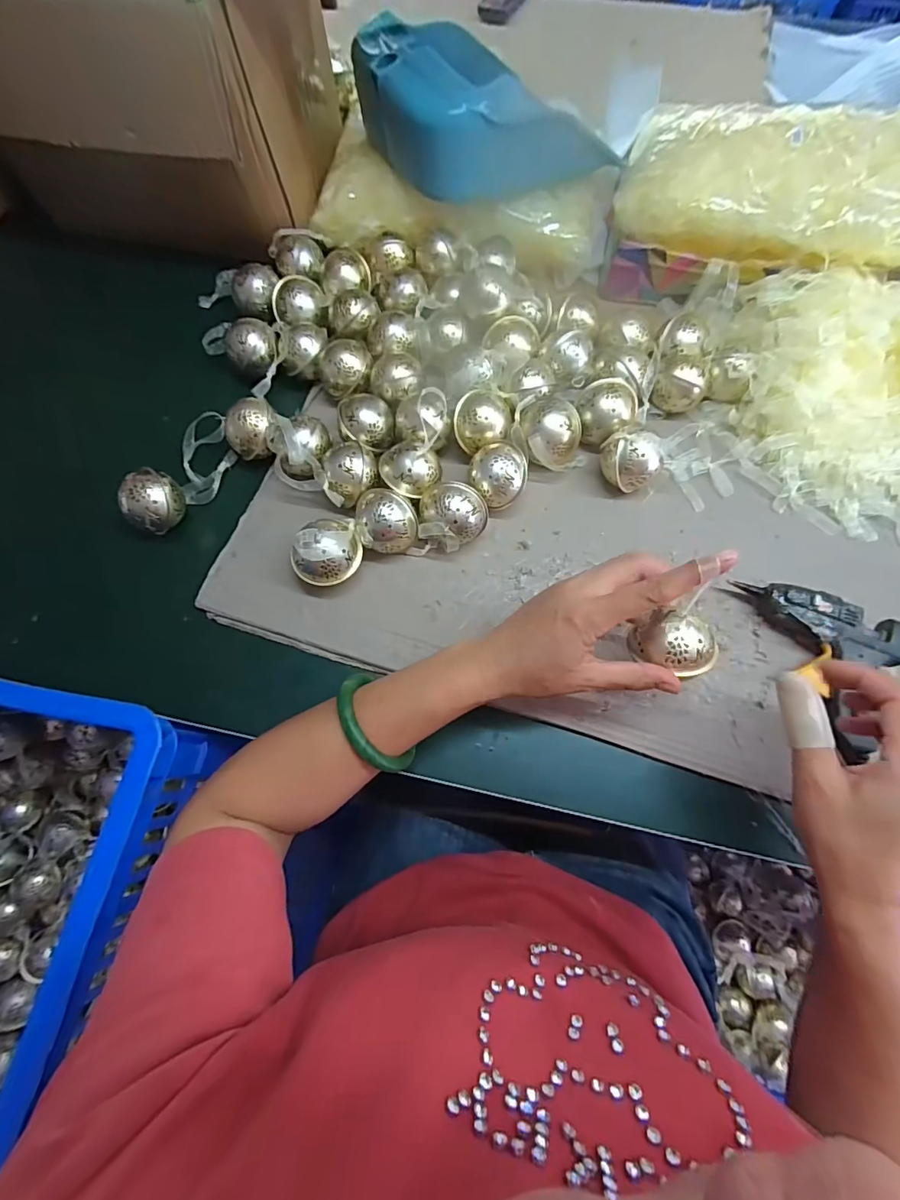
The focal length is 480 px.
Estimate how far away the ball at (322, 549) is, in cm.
41.3
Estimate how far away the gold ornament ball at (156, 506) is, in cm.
45.0
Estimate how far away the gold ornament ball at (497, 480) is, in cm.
44.8
